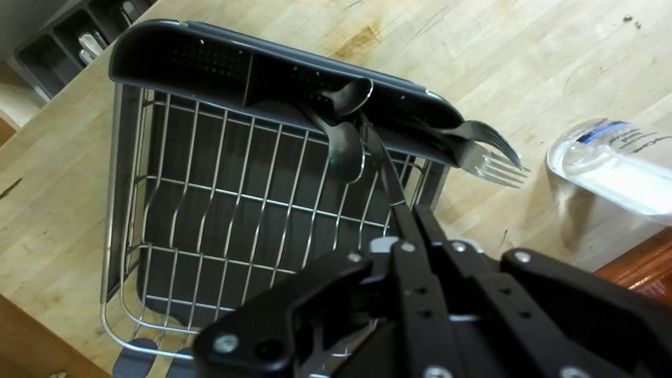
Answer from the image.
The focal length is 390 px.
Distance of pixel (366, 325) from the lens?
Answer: 125 mm
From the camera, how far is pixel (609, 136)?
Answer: 435 mm
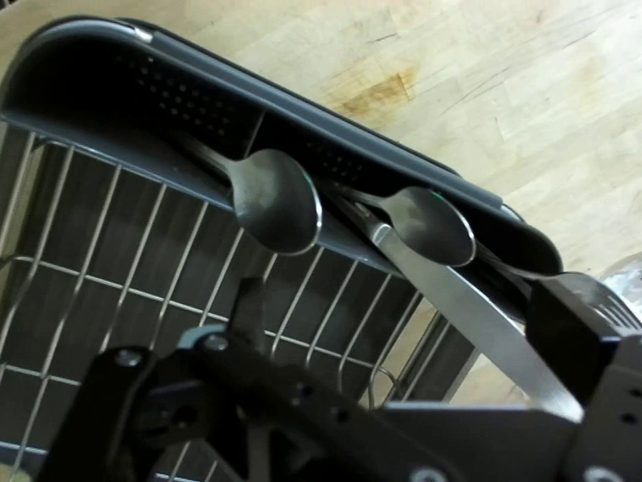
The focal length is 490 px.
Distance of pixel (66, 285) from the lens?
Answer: 342 mm
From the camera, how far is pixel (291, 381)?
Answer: 93 mm
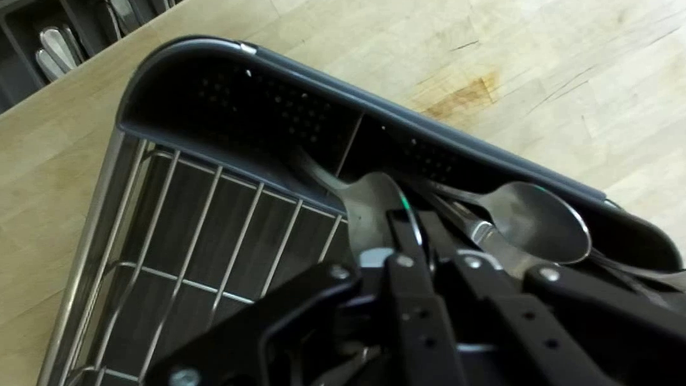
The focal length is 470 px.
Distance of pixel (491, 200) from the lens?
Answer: 240 mm
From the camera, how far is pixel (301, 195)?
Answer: 224 mm
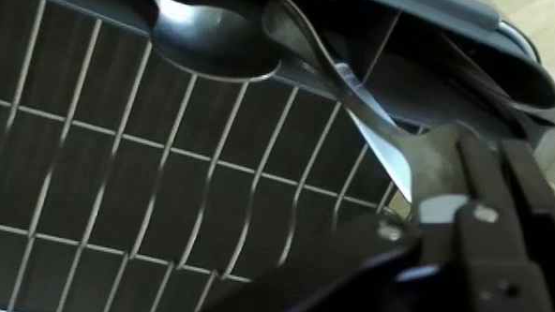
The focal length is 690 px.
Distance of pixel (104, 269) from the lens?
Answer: 500 mm
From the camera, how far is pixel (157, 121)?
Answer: 442 mm
